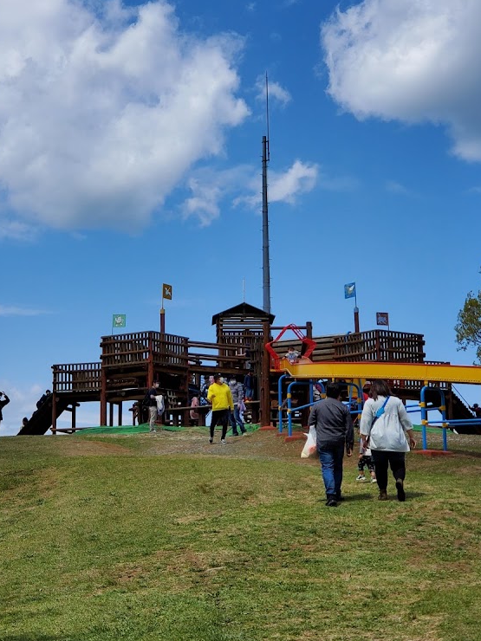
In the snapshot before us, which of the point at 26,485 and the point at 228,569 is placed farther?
the point at 26,485

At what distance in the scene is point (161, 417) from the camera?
36.2 meters

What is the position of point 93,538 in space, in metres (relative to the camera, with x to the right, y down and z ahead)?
(-2.06, 3.04, 13.51)

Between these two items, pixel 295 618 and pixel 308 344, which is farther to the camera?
pixel 308 344

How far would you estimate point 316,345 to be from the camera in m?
43.5

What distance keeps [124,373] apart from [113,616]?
33051mm

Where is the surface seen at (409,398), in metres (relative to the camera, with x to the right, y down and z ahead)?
(7.37, 3.38, 42.12)

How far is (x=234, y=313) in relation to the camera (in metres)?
47.7

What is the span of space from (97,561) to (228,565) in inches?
72.9

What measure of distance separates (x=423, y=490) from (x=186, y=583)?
592 cm

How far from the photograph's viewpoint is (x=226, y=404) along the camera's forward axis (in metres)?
25.6

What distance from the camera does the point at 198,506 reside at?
1499 centimetres

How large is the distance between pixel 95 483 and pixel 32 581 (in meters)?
6.29

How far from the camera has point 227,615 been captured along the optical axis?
374 inches

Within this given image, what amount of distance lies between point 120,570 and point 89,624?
2195 mm

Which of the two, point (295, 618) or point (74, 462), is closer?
point (295, 618)

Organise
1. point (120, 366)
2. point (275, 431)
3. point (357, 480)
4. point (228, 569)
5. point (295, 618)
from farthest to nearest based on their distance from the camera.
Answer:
point (120, 366), point (275, 431), point (357, 480), point (228, 569), point (295, 618)

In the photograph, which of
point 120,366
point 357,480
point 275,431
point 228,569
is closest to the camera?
point 228,569

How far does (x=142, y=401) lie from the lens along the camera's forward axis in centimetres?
4268

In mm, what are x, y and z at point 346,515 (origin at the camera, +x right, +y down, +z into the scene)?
(1470, 2717, 13519)

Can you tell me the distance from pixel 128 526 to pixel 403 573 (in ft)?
15.7

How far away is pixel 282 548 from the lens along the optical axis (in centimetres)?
1186

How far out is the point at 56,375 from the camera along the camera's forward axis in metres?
44.1
